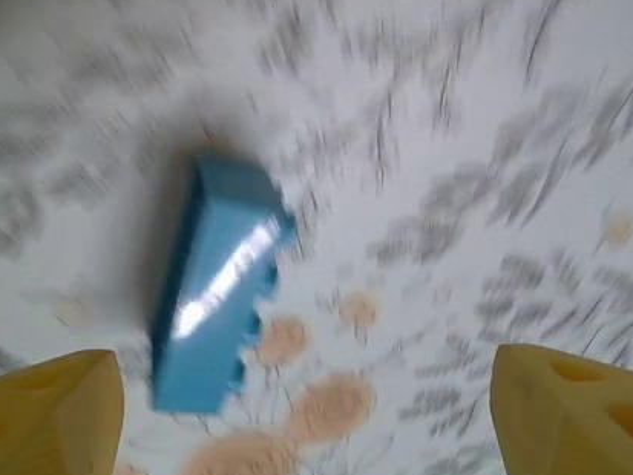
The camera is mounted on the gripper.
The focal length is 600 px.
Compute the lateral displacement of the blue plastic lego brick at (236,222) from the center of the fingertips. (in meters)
0.016 m to the left
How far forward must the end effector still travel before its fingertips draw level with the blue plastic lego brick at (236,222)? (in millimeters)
51 mm
